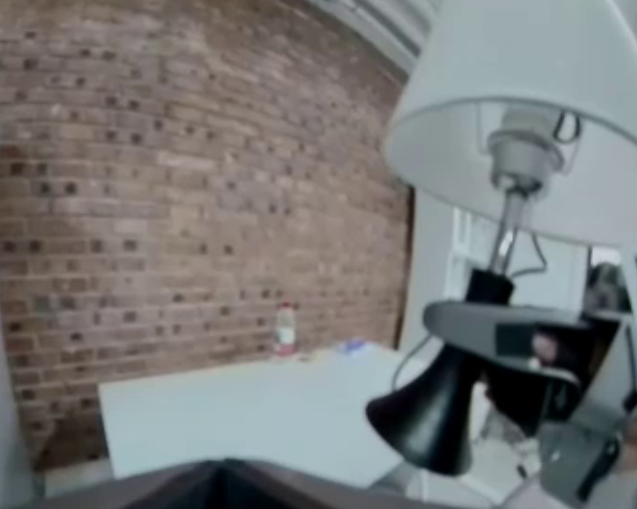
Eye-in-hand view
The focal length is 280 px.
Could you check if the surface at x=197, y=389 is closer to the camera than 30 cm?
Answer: no
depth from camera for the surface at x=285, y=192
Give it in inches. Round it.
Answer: Approximately 47 in.
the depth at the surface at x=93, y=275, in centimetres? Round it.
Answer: 65 cm.
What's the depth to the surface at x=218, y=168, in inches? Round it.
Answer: Depth: 38 in.
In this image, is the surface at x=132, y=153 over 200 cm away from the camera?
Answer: no
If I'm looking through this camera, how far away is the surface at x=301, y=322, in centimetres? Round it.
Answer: The surface at x=301, y=322 sits about 127 cm away.
